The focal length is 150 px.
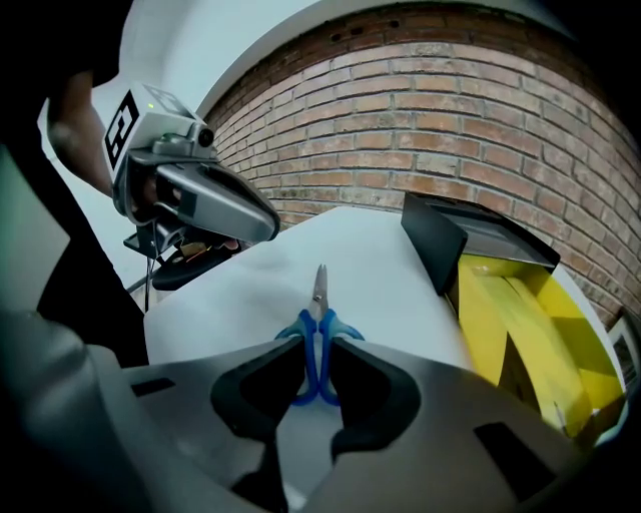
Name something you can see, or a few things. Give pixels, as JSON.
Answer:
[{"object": "tray", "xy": [511, 322]}, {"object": "scissors", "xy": [318, 302]}]

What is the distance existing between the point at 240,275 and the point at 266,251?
7.1 cm

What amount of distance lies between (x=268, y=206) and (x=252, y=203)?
17 mm

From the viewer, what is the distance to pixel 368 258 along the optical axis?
23.4 centimetres

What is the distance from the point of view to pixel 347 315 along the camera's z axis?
0.148 m

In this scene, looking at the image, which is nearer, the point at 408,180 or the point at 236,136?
the point at 408,180

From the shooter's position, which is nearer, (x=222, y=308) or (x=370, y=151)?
(x=222, y=308)

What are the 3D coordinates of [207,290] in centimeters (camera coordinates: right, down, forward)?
(-16.3, 4.3, 18.7)

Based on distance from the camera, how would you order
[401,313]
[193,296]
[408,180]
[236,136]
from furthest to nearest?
[236,136] → [408,180] → [193,296] → [401,313]

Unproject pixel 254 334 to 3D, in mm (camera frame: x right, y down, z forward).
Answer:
(-64, 73, 133)

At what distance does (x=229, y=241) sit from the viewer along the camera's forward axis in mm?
150

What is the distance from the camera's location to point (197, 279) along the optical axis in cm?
20.8

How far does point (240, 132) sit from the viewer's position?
62.3 centimetres

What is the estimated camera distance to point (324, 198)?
56.2 cm

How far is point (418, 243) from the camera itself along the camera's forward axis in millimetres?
230

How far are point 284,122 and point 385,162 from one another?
17.18 inches

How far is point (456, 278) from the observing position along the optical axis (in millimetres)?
129

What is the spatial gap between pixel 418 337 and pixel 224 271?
275 mm
